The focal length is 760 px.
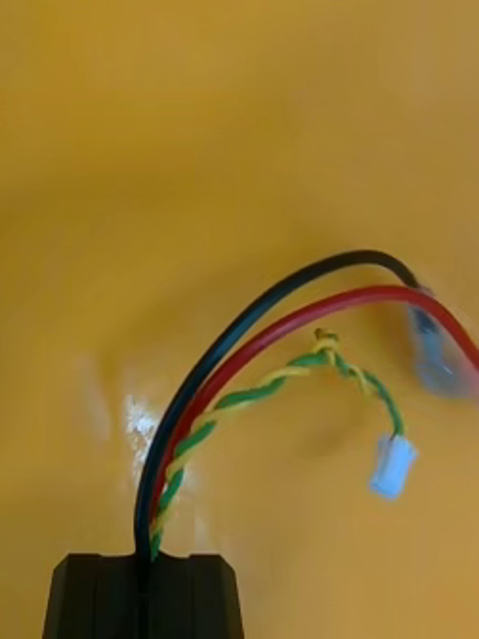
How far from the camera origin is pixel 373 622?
0.178 metres

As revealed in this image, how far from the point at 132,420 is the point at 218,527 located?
3.2 cm

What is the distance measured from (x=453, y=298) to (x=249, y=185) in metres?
0.042

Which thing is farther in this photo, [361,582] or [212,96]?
[361,582]

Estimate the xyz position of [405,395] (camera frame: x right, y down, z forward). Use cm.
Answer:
(2.9, 1.3, 14.2)

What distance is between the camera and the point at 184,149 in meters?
0.106

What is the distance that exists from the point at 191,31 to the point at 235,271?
39 mm

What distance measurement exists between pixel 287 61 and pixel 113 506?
86mm

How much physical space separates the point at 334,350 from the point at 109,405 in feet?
0.129

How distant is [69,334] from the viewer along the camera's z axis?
120 millimetres

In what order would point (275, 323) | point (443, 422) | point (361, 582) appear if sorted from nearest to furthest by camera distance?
1. point (275, 323)
2. point (443, 422)
3. point (361, 582)

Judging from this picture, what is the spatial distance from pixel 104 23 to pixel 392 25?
40 millimetres

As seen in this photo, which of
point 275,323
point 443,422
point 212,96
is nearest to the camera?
point 212,96

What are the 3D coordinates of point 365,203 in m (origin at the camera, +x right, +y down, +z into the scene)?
(0.019, -0.018, 0.117)

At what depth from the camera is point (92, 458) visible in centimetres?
13.6

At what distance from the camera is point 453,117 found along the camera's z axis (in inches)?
4.40

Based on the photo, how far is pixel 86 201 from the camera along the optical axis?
108 millimetres

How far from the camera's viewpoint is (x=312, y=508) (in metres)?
0.154

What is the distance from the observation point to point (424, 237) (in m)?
0.123

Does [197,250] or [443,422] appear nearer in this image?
[197,250]

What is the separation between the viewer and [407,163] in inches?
4.51

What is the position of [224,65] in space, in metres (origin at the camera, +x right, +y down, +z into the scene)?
(-0.002, -0.035, 0.100)
